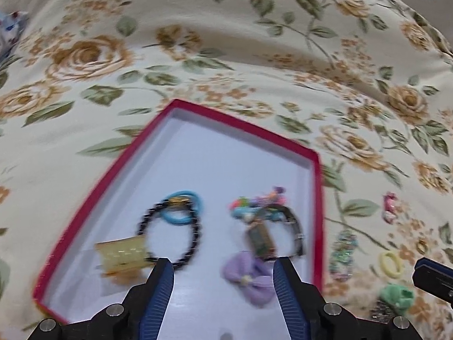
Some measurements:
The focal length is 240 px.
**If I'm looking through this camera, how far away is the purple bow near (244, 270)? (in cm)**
The purple bow near (244, 270) sits about 19.7 cm away.

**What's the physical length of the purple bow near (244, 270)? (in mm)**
I'd say 49 mm.

